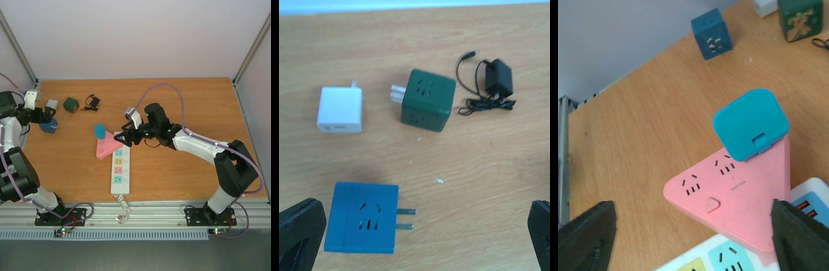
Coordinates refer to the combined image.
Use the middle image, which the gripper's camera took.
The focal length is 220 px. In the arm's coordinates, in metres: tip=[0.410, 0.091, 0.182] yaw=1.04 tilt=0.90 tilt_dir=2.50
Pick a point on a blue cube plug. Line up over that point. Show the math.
Blue cube plug: at (362, 225)
Spot straight below the gripper: (405, 227)
Gap right in the image: about -0.040 m
Gap up in the image: about -0.001 m
Image right, in the arm's axes = (cos(yaw), sin(yaw)) = (cos(1.04), sin(1.04)) = (0.506, 0.862)
Image up, in the arm's axes = (-sin(yaw), cos(yaw)) = (-0.862, 0.506)
Move = gap right * image right + gap up * image up = -0.040 * (0.506, 0.862) + (-0.001) * (-0.862, 0.506) = (-0.019, -0.035) m
New position = tip + move = (0.410, 0.091) + (-0.019, -0.035) = (0.391, 0.056) m
Distance to move = sqrt((-0.019)^2 + (-0.035)^2) = 0.040 m
Already lined up (within 0.02 m)? 0.040 >= 0.02, so no
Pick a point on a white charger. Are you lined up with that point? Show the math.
White charger: at (340, 109)
Spot straight below the gripper: (405, 227)
Gap right in the image: about -0.087 m
Gap up in the image: about 0.127 m
Image right, in the arm's axes = (cos(yaw), sin(yaw)) = (cos(1.04), sin(1.04)) = (0.506, 0.862)
Image up, in the arm's axes = (-sin(yaw), cos(yaw)) = (-0.862, 0.506)
Move = gap right * image right + gap up * image up = -0.087 * (0.506, 0.862) + 0.127 * (-0.862, 0.506) = (-0.153, -0.011) m
New position = tip + move = (0.410, 0.091) + (-0.153, -0.011) = (0.257, 0.080) m
Distance to move = sqrt((-0.153)^2 + (-0.011)^2) = 0.153 m
Lined up (within 0.02 m)? 0.153 >= 0.02, so no
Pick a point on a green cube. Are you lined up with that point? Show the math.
Green cube: at (427, 100)
Spot straight below the gripper: (405, 227)
Gap right in the image: about 0.015 m
Gap up in the image: about 0.133 m
Image right, in the arm's axes = (cos(yaw), sin(yaw)) = (cos(1.04), sin(1.04)) = (0.506, 0.862)
Image up, in the arm's axes = (-sin(yaw), cos(yaw)) = (-0.862, 0.506)
Move = gap right * image right + gap up * image up = 0.015 * (0.506, 0.862) + 0.133 * (-0.862, 0.506) = (-0.107, 0.080) m
New position = tip + move = (0.410, 0.091) + (-0.107, 0.080) = (0.303, 0.171) m
Distance to move = sqrt((-0.107)^2 + 0.080^2) = 0.134 m
Lined up (within 0.02 m)? 0.134 >= 0.02, so no
